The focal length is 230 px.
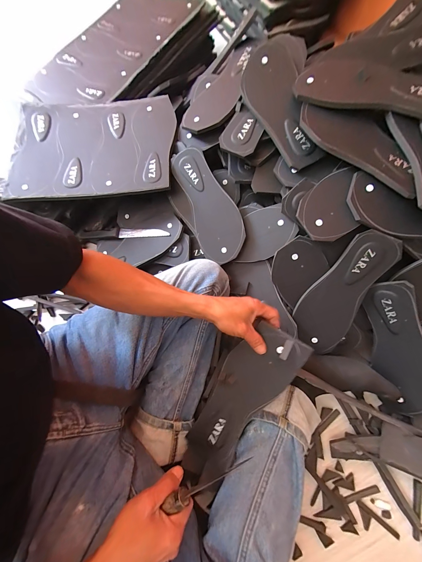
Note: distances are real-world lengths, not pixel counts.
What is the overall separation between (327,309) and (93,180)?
54.4 centimetres

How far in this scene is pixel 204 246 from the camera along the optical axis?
0.492 m

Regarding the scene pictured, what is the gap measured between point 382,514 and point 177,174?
74.8 cm

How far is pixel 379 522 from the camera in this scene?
39.9 centimetres

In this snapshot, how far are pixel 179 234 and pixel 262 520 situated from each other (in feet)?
1.614

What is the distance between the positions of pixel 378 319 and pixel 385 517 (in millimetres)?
343

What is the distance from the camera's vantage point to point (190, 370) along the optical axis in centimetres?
43.1

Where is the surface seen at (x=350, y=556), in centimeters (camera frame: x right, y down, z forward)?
(23.5, 46.6, 38.6)

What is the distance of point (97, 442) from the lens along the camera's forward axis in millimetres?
345

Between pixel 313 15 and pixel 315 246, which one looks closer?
pixel 315 246

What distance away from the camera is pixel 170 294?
351 mm

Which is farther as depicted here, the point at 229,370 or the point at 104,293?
the point at 229,370

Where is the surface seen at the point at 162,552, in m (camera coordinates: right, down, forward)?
(-0.053, 0.299, 0.252)

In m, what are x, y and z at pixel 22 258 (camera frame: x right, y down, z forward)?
(-0.224, -0.027, 0.271)

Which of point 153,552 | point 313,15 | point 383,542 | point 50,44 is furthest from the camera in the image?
point 313,15

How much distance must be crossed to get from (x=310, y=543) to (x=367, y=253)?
1.677 feet

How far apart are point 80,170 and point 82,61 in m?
0.404

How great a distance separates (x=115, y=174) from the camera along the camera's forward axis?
485 millimetres

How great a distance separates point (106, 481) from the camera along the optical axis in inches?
13.01

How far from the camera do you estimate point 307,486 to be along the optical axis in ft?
1.376

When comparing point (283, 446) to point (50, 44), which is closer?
point (283, 446)

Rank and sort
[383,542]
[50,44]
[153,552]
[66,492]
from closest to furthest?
[153,552] → [66,492] → [383,542] → [50,44]

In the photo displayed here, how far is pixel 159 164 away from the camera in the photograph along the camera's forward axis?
48.0 cm
